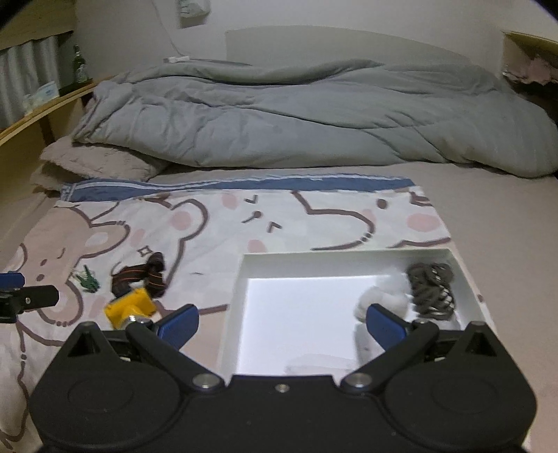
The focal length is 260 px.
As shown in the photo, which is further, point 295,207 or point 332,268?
point 295,207

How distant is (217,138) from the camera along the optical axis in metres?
0.646

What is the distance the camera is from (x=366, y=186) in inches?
21.59

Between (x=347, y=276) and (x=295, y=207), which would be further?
(x=295, y=207)

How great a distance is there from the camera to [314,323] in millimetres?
325

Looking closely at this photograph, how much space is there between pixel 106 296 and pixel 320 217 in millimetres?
413

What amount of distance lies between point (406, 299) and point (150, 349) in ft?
1.039

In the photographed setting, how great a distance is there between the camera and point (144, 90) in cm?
67.1

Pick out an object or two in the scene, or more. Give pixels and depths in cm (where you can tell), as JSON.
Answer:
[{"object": "white box", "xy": [240, 296], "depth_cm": 34.1}, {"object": "grey duvet", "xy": [279, 115], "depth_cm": 66.0}, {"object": "white fluffy tuft", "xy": [383, 296], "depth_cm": 30.9}, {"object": "dark coiled cord", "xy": [432, 291]}]

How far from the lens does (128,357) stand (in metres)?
0.075

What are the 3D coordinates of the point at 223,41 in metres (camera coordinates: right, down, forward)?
(-0.272, -0.888, 0.871)

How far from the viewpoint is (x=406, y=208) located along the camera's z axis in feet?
1.571

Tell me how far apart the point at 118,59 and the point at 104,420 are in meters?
1.501

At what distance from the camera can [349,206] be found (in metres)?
0.494

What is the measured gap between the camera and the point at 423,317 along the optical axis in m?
0.309

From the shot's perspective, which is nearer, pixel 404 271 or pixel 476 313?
pixel 476 313

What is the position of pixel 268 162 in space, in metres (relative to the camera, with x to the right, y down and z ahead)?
(-0.042, -0.210, 0.664)

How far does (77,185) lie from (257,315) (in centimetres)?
67.4
